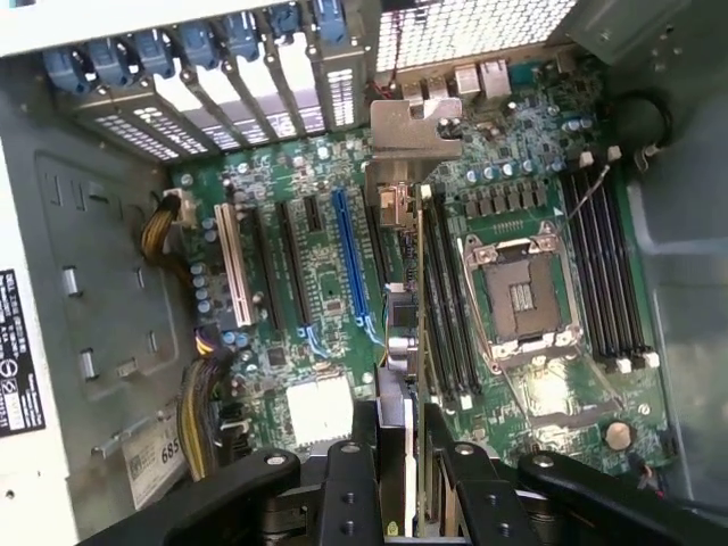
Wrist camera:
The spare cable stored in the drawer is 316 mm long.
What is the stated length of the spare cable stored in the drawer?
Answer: The spare cable is 316 mm long.
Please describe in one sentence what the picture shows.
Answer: A black gripper holds an expansion card with a metal bracket above a green motherboard inside an open computer case.
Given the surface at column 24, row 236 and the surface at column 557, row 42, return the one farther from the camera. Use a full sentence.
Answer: For the surface at column 24, row 236 versus the surface at column 557, row 42, the deeper object is the surface at column 557, row 42.
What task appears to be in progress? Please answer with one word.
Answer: Assembly
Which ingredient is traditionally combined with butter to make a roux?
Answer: Wheat flour
